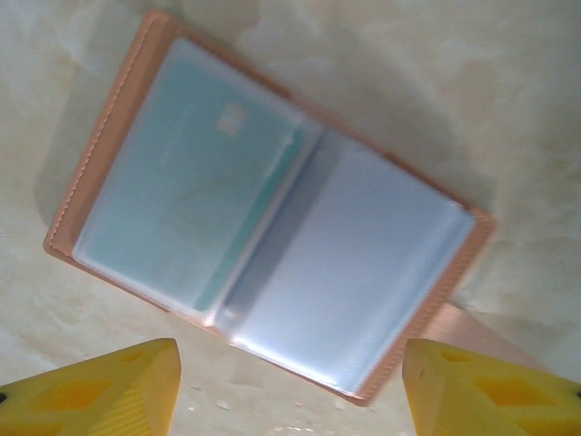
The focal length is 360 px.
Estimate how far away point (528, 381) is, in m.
0.069
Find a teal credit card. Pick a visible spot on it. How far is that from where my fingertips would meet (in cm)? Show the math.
Where the fingertips would meet: pixel (293, 356), depth ≈ 9.3 cm
Teal credit card: pixel (214, 150), depth ≈ 13.5 cm
Forward = object depth − fingertip depth = 13.5 − 9.3 = 4.2 cm
Right of the fingertips ≈ -2.9 cm
Down from the fingertips ≈ -6.2 cm
Total distance = √(forward² + right² + down²) = √(4.2² + (-2.9)² + (-6.2)²) = 8.0 cm
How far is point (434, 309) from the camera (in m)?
0.156
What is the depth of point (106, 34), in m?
0.132
